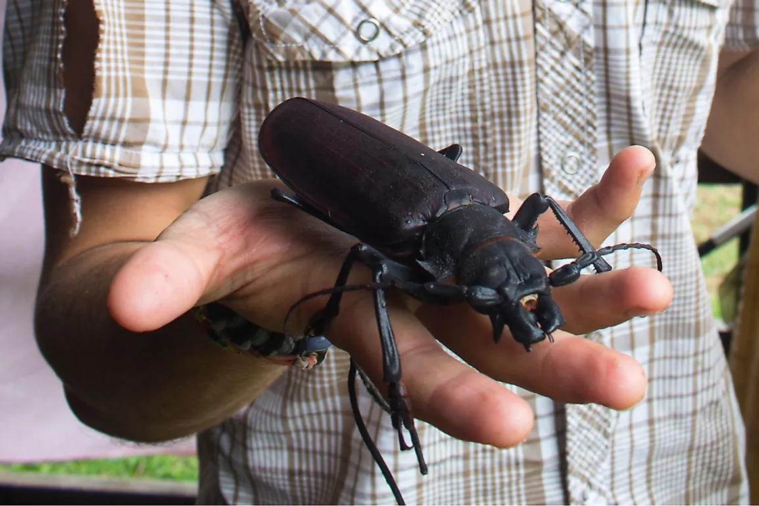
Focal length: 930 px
Input: How far away does the woven bracelet @ x=260, y=338 sit from the point where this was shot? (in cm)
Output: It's 34.6 centimeters away.
